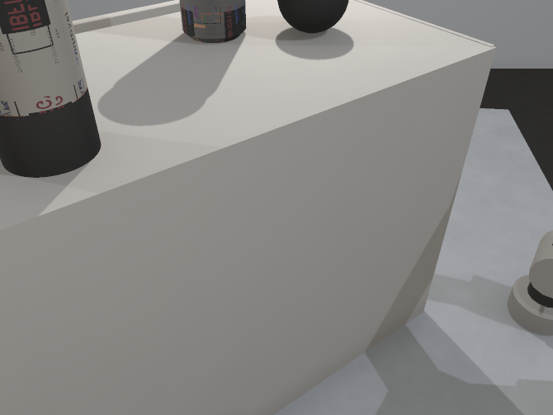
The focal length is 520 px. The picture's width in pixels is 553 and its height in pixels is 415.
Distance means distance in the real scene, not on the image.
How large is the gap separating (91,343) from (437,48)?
0.377 m

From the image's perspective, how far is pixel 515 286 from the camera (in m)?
0.679

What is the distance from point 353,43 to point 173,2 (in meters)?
0.243

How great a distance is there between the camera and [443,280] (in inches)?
28.86

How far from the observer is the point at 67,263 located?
0.301m

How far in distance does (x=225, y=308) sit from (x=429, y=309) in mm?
372

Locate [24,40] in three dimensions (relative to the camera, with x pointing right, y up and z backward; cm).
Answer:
(-12.6, 8.3, -25.8)

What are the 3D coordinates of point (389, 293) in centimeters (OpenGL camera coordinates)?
(12.9, -9.8, -59.2)

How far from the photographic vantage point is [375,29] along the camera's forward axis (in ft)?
1.662

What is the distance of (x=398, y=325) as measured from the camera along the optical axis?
2.155 ft

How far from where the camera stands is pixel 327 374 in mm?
600

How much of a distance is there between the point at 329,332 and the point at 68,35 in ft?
1.288

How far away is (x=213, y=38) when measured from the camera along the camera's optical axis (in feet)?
1.535

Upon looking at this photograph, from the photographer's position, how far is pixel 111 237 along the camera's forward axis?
0.311 meters

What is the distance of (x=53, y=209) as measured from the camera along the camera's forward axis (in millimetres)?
279

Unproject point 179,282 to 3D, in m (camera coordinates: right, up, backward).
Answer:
(-0.070, -0.054, -0.368)

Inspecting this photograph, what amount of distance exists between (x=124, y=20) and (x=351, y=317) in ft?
1.346
